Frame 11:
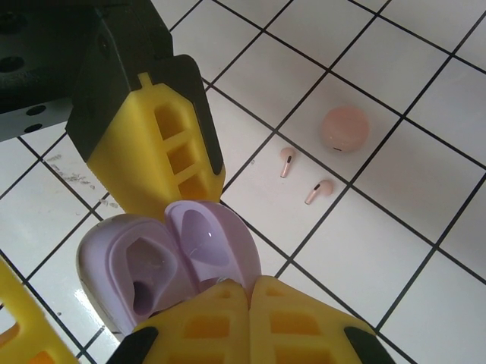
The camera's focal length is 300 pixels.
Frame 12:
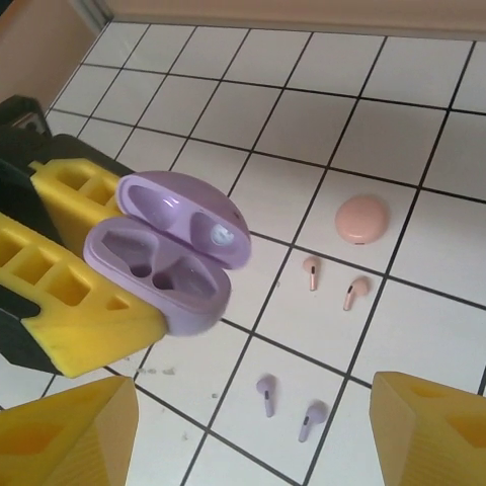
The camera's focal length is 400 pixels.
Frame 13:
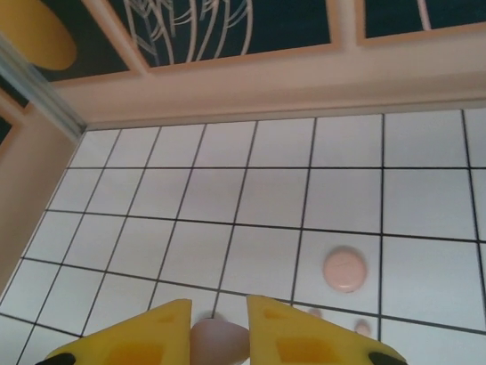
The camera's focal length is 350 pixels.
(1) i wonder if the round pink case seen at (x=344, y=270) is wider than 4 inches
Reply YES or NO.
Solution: NO
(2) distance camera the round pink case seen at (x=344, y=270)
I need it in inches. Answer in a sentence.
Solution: The round pink case seen at (x=344, y=270) lies at roughly 16.8 inches from the camera.
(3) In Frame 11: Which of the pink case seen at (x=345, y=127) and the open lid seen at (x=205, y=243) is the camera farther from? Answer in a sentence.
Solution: Comparing the pink case seen at (x=345, y=127) with the open lid seen at (x=205, y=243), the object at greater depth is the pink case.
